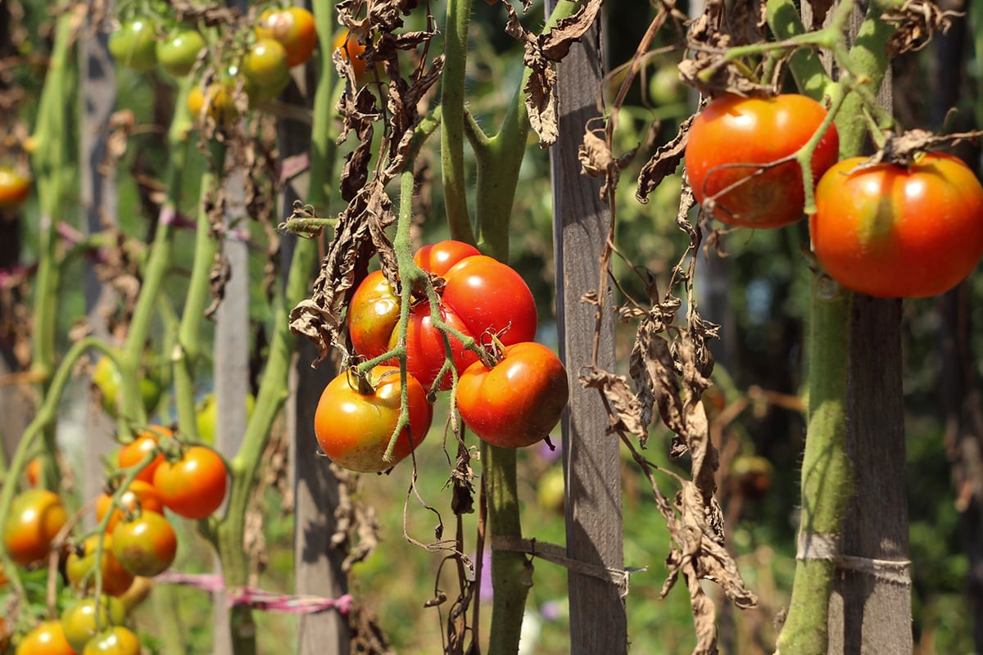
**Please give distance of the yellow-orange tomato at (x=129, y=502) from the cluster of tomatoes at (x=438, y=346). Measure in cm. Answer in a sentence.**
The 3D distance between the yellow-orange tomato at (x=129, y=502) and the cluster of tomatoes at (x=438, y=346) comes to 48.0 centimetres.

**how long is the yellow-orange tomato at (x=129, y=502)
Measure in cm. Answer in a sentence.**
Tip to tip, the yellow-orange tomato at (x=129, y=502) measures about 4.9 centimetres.

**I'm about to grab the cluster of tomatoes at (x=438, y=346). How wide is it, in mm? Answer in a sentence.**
Measured across, the cluster of tomatoes at (x=438, y=346) comes to 123 millimetres.

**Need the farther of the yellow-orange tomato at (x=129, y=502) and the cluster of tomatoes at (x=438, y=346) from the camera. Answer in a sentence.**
Comparing the yellow-orange tomato at (x=129, y=502) with the cluster of tomatoes at (x=438, y=346), the object at greater depth is the yellow-orange tomato.

